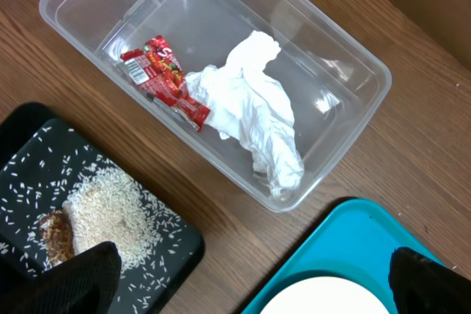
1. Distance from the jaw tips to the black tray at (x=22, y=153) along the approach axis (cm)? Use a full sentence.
Ignoring sideways offset, the black tray at (x=22, y=153) is ahead of the fingertips along the gripper's pointing direction by 24.3 centimeters.
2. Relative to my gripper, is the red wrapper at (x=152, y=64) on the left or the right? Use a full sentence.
Compared with the jaws, the red wrapper at (x=152, y=64) is off to the left.
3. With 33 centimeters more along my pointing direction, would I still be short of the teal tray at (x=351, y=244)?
No
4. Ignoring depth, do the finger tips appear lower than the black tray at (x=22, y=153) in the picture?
Yes.
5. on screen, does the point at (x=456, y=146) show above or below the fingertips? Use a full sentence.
In the photo, the point at (x=456, y=146) is above the fingertips.
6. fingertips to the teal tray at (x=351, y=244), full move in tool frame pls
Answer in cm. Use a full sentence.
Move the gripper 12.6 centimeters right, 19.4 centimeters down and 21.4 centimeters forward.
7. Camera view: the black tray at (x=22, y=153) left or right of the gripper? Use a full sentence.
From the hand's current position, the black tray at (x=22, y=153) is to the left.
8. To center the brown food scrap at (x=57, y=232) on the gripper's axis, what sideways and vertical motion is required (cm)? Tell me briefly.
Move 23.0 centimeters left and 14.7 centimeters down.
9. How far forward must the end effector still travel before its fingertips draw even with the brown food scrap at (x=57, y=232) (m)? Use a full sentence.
Along the gripper's pointing direction, the brown food scrap at (x=57, y=232) lies ahead of the fingertips by 0.182 meters.
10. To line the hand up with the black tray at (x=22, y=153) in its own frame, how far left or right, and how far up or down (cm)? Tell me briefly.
Move 29.0 centimeters left and 7.5 centimeters down.
